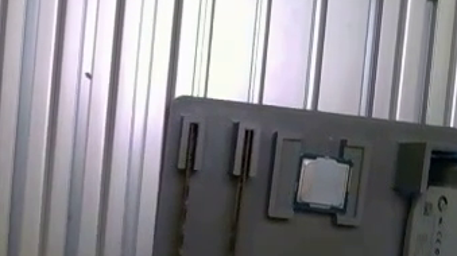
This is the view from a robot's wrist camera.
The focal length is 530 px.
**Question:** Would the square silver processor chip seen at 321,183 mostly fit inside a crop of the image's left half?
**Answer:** no

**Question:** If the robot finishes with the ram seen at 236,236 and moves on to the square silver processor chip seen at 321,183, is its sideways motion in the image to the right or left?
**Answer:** right

